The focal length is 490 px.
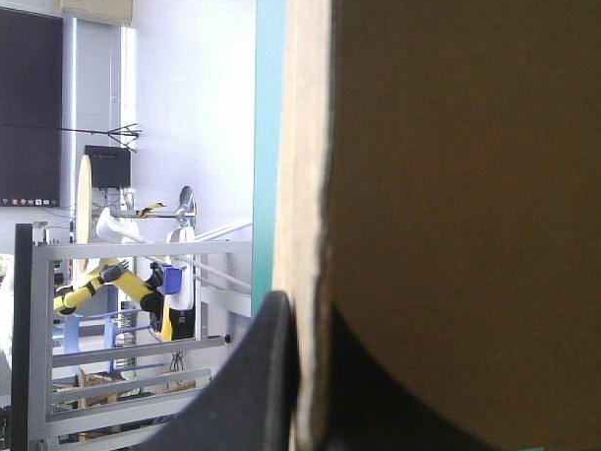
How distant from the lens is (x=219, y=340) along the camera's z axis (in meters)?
2.904

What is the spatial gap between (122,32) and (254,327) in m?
5.591

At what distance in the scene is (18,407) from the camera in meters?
1.377

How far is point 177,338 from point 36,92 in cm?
302.4

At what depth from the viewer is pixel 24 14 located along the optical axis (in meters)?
4.506

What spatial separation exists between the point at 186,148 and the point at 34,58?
214.8 centimetres

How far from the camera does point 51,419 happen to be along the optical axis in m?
1.591

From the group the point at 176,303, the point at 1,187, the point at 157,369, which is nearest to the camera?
the point at 176,303

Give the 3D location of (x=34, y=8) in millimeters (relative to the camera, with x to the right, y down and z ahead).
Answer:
(-2527, -2069, 4538)

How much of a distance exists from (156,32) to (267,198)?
4.400m

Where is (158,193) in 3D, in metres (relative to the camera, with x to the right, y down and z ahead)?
(-1.251, -0.284, 4.278)

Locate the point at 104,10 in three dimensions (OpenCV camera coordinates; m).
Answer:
(-1.964, -2.162, 4.790)

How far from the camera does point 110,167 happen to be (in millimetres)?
4876

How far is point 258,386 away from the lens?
0.078m

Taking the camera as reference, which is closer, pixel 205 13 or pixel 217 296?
pixel 217 296

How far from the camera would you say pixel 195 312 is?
295.4cm

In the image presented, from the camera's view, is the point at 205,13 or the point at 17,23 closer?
the point at 205,13

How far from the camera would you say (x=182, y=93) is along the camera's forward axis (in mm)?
3728

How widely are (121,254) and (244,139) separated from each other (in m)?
1.257

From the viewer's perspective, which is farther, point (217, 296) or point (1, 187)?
point (1, 187)

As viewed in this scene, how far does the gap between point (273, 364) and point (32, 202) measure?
513.9 centimetres

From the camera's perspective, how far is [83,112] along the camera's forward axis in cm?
477.7

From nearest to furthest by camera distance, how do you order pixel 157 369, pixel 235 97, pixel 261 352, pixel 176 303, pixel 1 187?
1. pixel 261 352
2. pixel 176 303
3. pixel 235 97
4. pixel 157 369
5. pixel 1 187
